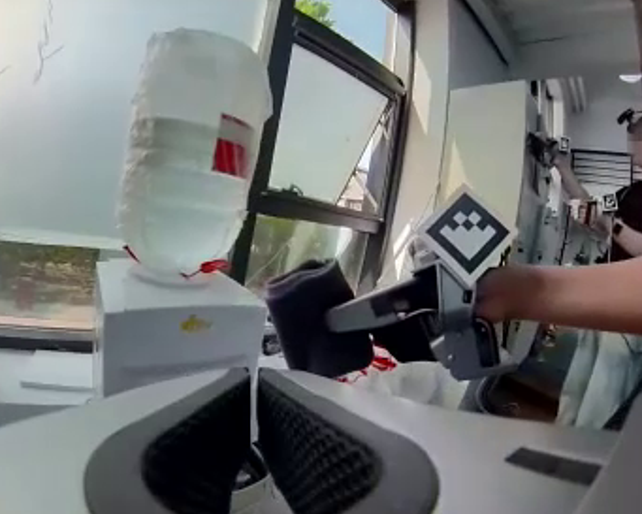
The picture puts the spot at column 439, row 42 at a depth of 4.8 ft.
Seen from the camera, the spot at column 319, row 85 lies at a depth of 4.1 ft.
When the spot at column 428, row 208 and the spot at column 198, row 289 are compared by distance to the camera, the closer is the spot at column 198, row 289.
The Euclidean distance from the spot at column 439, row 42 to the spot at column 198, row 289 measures 6.3 ft.
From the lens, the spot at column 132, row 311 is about 1.2 ft away.
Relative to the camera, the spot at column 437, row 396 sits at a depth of 4.7 ft.
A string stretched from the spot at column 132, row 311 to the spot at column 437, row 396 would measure 5.0 ft.
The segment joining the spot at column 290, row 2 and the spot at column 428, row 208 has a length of 4.1 ft.
